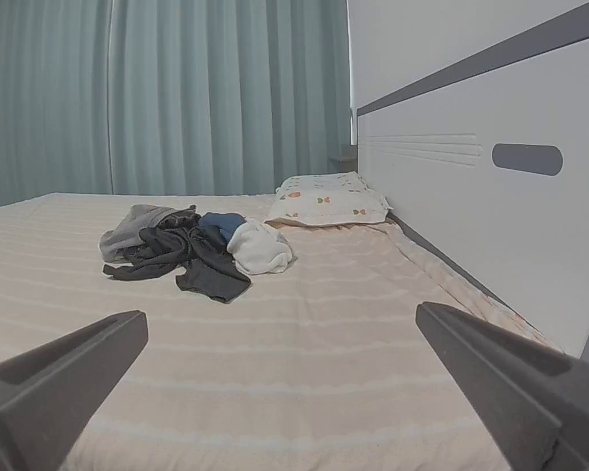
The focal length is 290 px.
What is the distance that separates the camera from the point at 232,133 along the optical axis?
1.78 metres

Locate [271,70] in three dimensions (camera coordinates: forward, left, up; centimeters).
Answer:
(166.6, 13.9, 103.0)

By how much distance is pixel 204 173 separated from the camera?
185.0cm

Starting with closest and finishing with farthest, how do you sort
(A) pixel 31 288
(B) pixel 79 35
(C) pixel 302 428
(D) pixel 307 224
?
(C) pixel 302 428, (A) pixel 31 288, (D) pixel 307 224, (B) pixel 79 35

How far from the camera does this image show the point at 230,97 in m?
1.70

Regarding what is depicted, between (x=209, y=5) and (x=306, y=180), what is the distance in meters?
1.37

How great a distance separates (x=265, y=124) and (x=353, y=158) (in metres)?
0.61

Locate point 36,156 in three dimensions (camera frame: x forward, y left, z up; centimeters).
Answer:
(181.0, 208.6, 52.6)

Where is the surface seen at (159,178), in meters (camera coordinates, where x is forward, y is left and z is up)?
(1.859, 0.918, 0.359)

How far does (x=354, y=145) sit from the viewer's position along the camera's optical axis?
1.70 m

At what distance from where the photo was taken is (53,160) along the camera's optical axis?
1817 mm

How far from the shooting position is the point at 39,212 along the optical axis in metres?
1.11

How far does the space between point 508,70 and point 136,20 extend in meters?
2.20

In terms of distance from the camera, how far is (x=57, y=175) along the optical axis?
1854mm

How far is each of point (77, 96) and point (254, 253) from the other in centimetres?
206.1

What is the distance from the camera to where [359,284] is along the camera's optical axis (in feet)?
2.07

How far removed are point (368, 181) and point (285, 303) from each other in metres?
0.90

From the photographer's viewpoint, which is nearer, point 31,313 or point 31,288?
point 31,313

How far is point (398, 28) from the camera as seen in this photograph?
0.79m

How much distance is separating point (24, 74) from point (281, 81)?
2.19 metres

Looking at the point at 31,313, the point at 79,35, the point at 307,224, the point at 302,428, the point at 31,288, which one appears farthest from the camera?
the point at 79,35
